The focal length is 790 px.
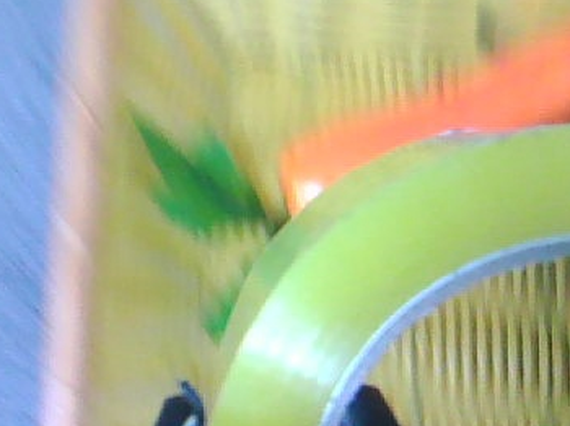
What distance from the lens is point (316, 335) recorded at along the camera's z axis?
0.295 feet

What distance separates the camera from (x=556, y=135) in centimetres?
8.9

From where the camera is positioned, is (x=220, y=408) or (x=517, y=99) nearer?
(x=220, y=408)

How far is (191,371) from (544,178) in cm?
21.6

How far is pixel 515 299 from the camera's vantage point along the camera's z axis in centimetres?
30.1

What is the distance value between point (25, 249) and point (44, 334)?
0.119ft

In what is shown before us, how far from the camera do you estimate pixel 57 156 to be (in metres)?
0.330

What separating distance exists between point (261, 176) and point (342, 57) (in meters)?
0.057

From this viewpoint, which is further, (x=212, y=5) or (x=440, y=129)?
(x=212, y=5)

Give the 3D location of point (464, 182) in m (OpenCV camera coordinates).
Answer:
(0.020, -0.003, 0.088)

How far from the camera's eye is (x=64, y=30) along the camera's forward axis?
34.1 cm

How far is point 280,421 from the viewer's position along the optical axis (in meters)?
0.090

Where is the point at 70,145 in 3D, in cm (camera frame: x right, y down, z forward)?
(-7.0, -2.2, 25.8)

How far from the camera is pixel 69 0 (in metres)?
0.343

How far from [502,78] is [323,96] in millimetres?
70

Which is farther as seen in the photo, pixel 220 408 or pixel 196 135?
pixel 196 135

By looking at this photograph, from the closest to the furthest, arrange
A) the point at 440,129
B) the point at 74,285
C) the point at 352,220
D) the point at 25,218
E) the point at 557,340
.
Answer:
1. the point at 352,220
2. the point at 74,285
3. the point at 440,129
4. the point at 557,340
5. the point at 25,218

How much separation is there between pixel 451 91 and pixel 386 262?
7.75 inches

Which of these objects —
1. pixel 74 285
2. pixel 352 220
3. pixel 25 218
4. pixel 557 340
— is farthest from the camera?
pixel 25 218

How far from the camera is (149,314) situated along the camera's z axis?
27.0 cm

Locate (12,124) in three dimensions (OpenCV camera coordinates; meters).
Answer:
(-0.116, -0.038, 0.334)

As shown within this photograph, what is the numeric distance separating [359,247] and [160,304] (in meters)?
0.196

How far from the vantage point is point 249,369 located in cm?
9.0
